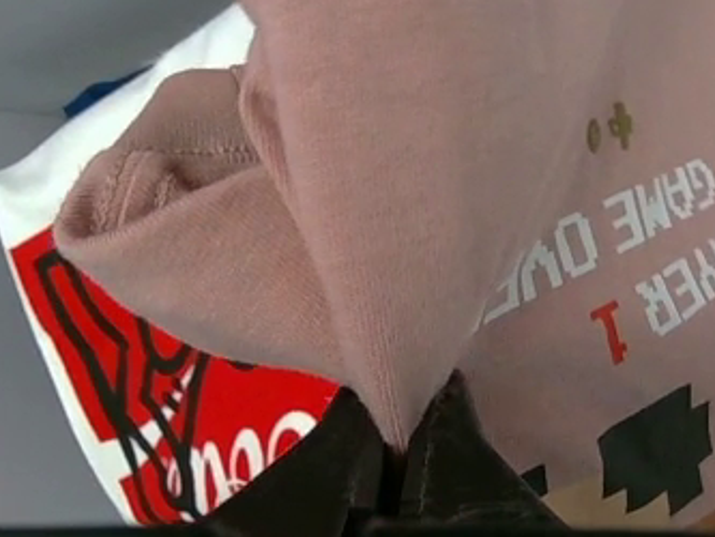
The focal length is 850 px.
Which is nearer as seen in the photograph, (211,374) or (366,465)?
(366,465)

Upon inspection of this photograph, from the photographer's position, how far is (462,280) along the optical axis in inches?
4.76

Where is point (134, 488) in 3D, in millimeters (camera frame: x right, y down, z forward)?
(-105, 105, 410)

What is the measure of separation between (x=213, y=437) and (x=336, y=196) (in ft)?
0.895

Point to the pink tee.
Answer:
(524, 89)

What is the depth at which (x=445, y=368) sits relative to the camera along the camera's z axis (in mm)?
120

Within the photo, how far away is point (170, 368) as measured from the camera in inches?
15.01

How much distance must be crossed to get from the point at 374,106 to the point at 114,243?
0.045 meters

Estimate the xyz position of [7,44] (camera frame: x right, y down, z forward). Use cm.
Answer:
(-17.6, -11.3, 44.7)

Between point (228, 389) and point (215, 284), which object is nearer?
point (215, 284)

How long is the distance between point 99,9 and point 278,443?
243mm

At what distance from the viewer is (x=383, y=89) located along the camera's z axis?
4.52 inches

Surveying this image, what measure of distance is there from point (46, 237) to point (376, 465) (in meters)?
0.336

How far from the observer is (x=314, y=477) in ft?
0.307

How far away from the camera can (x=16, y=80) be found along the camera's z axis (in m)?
0.489

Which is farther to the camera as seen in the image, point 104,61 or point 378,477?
point 104,61

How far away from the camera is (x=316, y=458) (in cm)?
10.0

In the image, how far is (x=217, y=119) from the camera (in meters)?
0.135
